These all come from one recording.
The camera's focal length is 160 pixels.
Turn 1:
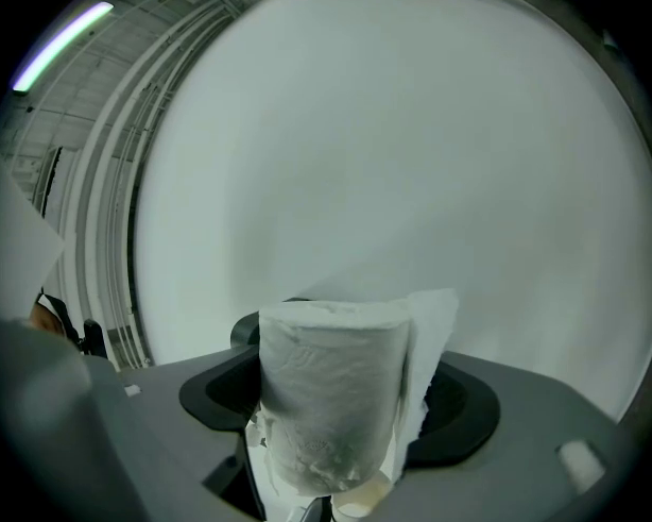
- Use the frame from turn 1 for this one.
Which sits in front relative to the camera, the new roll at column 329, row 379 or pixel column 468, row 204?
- The new roll at column 329, row 379.
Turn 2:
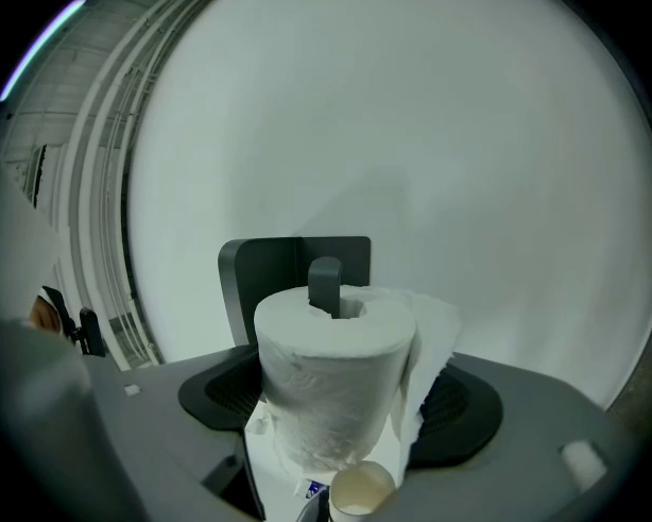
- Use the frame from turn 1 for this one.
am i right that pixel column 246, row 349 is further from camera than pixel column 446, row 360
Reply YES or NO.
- YES.
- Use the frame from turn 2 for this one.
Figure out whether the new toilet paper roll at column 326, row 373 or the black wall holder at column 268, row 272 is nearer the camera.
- The new toilet paper roll.
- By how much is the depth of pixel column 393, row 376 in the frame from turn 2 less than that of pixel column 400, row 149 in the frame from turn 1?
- 6.5 cm.
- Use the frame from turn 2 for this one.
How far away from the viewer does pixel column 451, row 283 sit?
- 13.2 cm.
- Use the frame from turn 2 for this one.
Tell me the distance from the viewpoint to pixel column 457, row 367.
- 5.5 cm.
